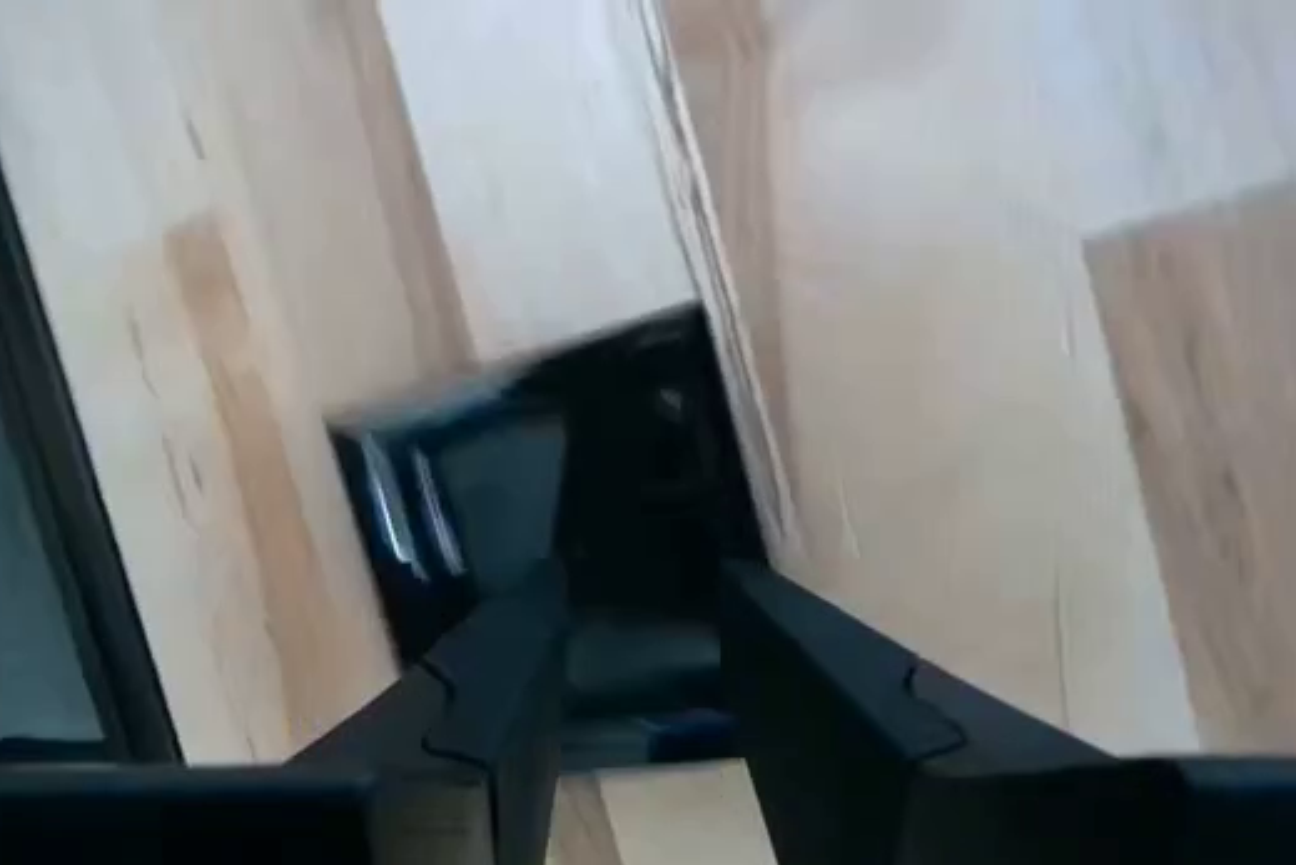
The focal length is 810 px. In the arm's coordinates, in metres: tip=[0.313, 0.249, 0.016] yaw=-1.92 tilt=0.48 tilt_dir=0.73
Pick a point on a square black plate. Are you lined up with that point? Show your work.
Square black plate: at (586, 487)
Where the gripper would land: (695, 553)
Error right in the picture ≈ -0.017 m
Error up in the picture ≈ 0.010 m
Picture right, in the arm's axes = (cos(yaw), sin(yaw)) = (cos(-1.92), sin(-1.92)) = (-0.342, -0.940)
Picture up, in the arm's axes = (-sin(yaw), cos(yaw)) = (0.940, -0.342)
Move = error right × picture right + error up × picture up = -0.017 × (-0.342, -0.940) + 0.010 × (0.940, -0.342) = (0.015, 0.013) m
New position = tip + move = (0.313, 0.249) + (0.015, 0.013) = (0.328, 0.262) m
Length of the move = √(0.015² + 0.013²) = 0.01985 m
Lined up (within 0.02 m)? 0.01985 < 0.02, so yes
